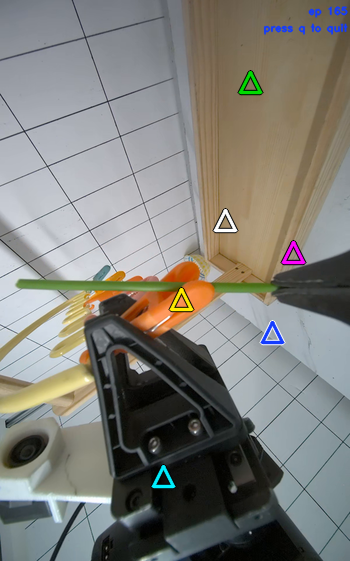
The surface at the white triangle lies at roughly 53 cm from the camera.
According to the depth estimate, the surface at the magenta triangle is 39 cm from the camera.
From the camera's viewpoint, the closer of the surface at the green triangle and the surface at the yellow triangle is the surface at the yellow triangle.
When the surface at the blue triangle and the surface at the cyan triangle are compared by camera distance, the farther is the surface at the blue triangle.
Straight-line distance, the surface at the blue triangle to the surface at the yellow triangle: 71 cm.
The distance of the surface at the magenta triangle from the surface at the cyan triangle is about 40 cm.
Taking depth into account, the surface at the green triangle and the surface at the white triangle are 27 cm apart.
